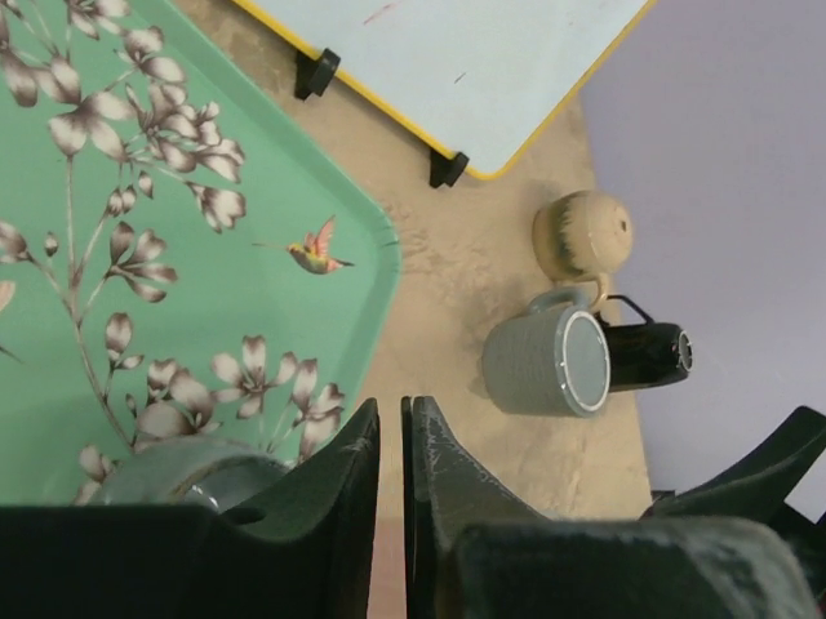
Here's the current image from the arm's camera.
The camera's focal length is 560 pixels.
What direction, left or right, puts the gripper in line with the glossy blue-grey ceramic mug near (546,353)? right
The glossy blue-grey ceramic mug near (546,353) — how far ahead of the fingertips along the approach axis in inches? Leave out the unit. 8.4
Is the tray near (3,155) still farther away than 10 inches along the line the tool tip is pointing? No
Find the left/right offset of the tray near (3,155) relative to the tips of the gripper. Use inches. left: 7.6
